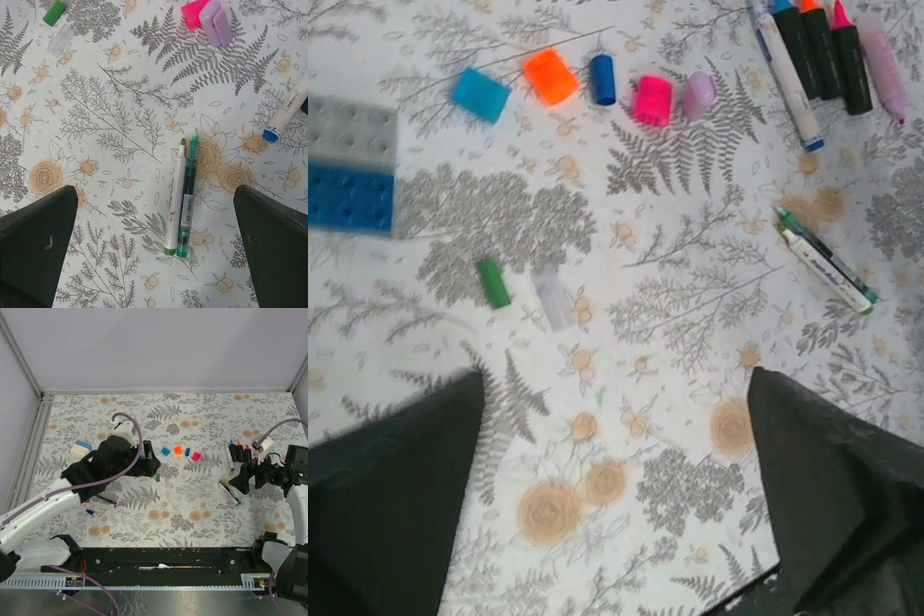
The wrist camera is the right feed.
The separation between the fingertips and the pale purple cap at pixel (x=699, y=91) measures 29 centimeters.
The distance from the fingertips to the pink cap at pixel (x=651, y=99) is 30 centimeters.
The left-right offset of the orange cap at pixel (x=549, y=77) with respect to the end effector is 5 centimeters to the left.
The left/right gap between the gripper fingers and the chunky blue cap at pixel (x=482, y=94) measures 9 centimeters to the left.
From the look of it, the chunky blue cap at pixel (x=482, y=94) is 35 centimeters from the camera.
Looking at the small green cap at pixel (x=492, y=284) and the thin dark blue cap at pixel (x=604, y=79), the one closer to the robot's fingers is the small green cap.
